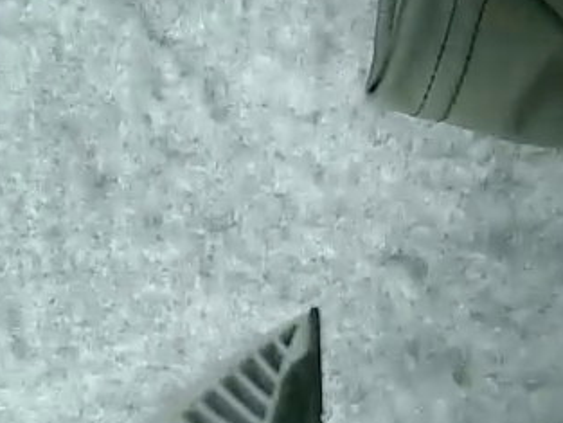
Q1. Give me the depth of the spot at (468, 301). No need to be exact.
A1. 0.21m.

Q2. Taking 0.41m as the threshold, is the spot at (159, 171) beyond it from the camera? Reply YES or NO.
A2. NO.

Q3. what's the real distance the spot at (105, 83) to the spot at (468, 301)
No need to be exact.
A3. 0.11m.

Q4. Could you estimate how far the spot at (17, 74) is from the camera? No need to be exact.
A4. 0.20m.

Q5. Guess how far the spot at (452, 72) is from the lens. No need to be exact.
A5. 0.18m.

